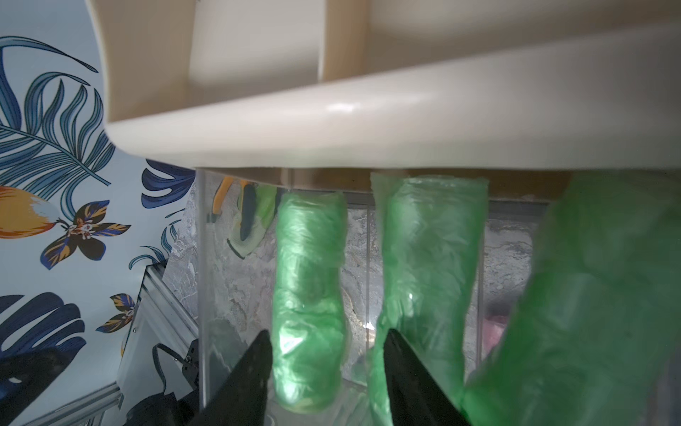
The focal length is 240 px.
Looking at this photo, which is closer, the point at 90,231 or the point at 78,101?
the point at 78,101

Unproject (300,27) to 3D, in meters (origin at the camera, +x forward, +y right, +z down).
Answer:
(0.063, -0.008, -0.045)

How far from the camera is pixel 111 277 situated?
0.468 metres

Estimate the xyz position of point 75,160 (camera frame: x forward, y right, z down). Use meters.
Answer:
(0.364, -0.390, -0.068)

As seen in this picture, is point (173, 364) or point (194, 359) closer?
point (194, 359)

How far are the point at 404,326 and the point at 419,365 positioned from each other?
1.9cm

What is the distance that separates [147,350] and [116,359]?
4.63 inches

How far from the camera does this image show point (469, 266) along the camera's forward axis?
87mm

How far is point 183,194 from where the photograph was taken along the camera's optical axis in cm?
52.1

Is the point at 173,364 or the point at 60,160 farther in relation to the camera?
the point at 173,364

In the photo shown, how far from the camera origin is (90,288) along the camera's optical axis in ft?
1.459

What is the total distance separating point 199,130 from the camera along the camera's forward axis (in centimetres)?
6.3

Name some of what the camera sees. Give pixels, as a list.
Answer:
- green roll (309, 280)

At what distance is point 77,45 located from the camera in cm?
32.2

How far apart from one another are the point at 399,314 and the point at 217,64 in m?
0.106

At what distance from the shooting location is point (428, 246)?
89 mm

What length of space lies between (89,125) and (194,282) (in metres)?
0.285

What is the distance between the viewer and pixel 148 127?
7.0cm
